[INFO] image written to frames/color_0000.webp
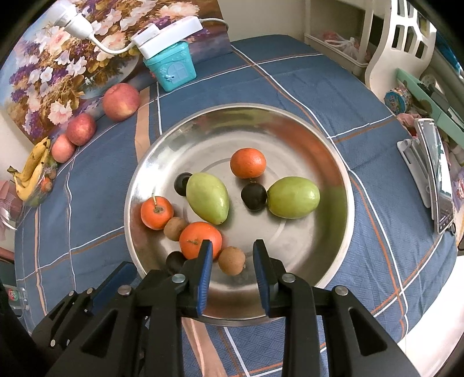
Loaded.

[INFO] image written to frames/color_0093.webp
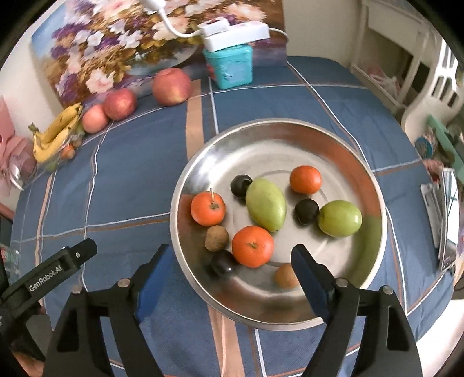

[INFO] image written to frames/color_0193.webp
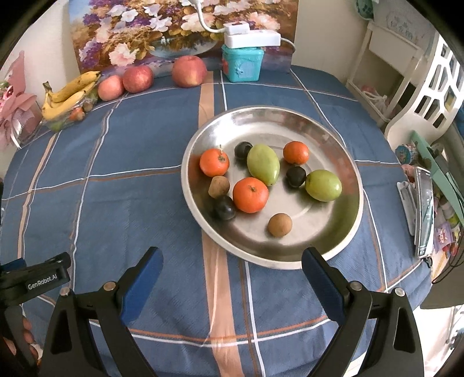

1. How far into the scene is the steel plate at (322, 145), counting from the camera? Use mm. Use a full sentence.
From where the picture was taken, the steel plate at (322, 145) is about 245mm away.
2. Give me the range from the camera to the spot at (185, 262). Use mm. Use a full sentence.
In this image, the depth of the spot at (185, 262) is roughly 181mm.
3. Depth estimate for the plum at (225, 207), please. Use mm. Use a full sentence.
The estimated depth of the plum at (225, 207) from the camera is 186mm.
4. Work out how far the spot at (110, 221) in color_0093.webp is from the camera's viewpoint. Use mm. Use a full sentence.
The camera is separated from the spot at (110, 221) in color_0093.webp by 215mm.
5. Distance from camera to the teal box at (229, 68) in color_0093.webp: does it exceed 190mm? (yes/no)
Yes.
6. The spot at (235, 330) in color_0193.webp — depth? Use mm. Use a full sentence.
The camera sees the spot at (235, 330) in color_0193.webp at a depth of 149mm.
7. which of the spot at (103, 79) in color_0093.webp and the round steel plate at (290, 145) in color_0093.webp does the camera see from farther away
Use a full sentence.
Out of the spot at (103, 79) in color_0093.webp and the round steel plate at (290, 145) in color_0093.webp, the one further from the camera is the spot at (103, 79) in color_0093.webp.
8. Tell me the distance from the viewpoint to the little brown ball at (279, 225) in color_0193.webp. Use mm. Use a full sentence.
Looking through the camera, the little brown ball at (279, 225) in color_0193.webp is about 185mm away.
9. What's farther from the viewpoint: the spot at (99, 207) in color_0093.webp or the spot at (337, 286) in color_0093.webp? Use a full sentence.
Comparing how far the spot at (99, 207) in color_0093.webp and the spot at (337, 286) in color_0093.webp are from the camera, the farther is the spot at (99, 207) in color_0093.webp.
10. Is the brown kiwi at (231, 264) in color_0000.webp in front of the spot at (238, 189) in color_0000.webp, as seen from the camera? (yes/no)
Yes.
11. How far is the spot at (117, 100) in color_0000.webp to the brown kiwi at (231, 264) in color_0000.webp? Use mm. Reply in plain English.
Straight-line distance, the spot at (117, 100) in color_0000.webp to the brown kiwi at (231, 264) in color_0000.webp: 325mm.
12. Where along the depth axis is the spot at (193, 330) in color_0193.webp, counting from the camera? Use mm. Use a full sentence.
From the lens, the spot at (193, 330) in color_0193.webp is about 147mm away.
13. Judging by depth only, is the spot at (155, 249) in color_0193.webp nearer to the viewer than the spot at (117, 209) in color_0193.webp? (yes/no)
Yes.
